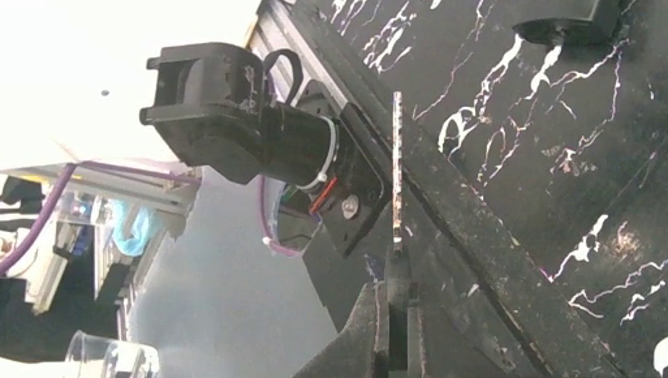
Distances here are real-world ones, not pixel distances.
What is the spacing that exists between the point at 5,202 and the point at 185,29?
2.534ft

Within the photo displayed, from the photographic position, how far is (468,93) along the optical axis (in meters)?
0.369

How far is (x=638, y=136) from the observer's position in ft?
0.835

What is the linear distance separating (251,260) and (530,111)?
353 mm

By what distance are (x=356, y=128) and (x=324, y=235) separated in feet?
0.306

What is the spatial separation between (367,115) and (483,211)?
0.170m

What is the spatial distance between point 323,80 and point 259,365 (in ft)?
0.898

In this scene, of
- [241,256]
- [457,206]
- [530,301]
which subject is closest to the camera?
[530,301]

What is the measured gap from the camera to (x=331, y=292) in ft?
1.460

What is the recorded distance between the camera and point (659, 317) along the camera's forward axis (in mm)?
223

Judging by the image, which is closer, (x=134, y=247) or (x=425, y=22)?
(x=425, y=22)

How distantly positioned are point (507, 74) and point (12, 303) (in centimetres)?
137.2

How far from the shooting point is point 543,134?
30.5 centimetres

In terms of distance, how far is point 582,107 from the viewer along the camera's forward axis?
11.29 inches

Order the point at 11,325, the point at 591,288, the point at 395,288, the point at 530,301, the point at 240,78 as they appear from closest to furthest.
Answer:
the point at 395,288 → the point at 591,288 → the point at 530,301 → the point at 240,78 → the point at 11,325

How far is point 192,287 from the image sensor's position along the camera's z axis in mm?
718

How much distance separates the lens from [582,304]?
0.842 ft

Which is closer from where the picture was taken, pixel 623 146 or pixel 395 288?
pixel 395 288

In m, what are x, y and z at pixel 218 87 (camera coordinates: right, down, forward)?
(-0.077, -0.068, 0.404)

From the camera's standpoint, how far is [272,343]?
507mm

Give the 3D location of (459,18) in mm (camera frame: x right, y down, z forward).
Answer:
(89, -120, 397)

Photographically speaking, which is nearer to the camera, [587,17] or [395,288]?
[395,288]

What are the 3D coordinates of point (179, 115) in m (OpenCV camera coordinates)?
(-0.101, -0.048, 0.396)
